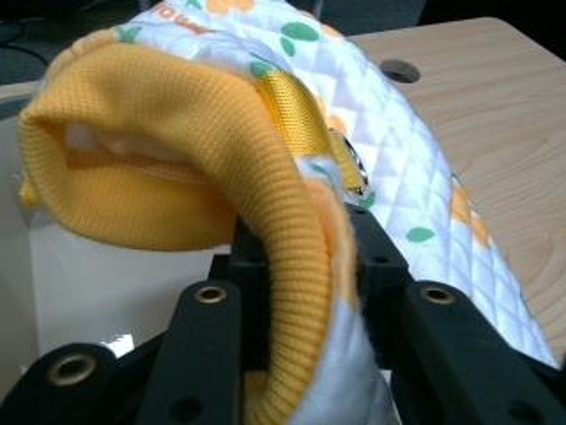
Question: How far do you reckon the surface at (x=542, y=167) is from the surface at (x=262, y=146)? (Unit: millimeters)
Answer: 410 millimeters.

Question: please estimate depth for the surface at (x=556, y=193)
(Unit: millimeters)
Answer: 372 millimeters.

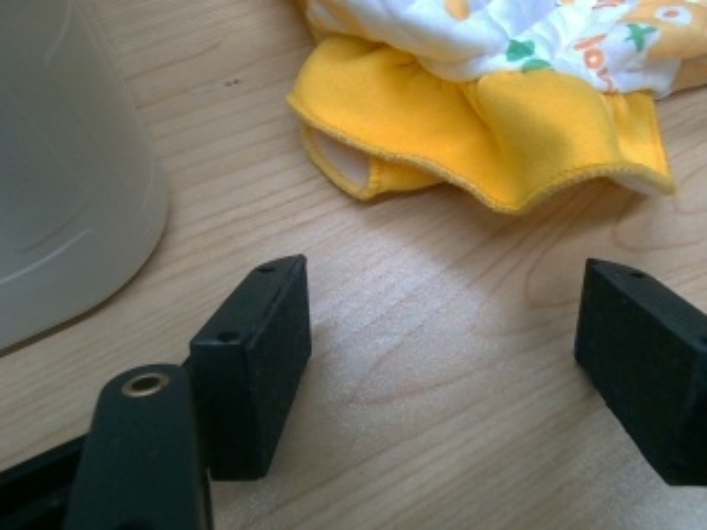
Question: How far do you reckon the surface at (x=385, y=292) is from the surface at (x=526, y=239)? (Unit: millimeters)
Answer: 39 millimeters.

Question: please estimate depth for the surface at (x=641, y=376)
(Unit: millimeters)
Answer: 70 millimeters.

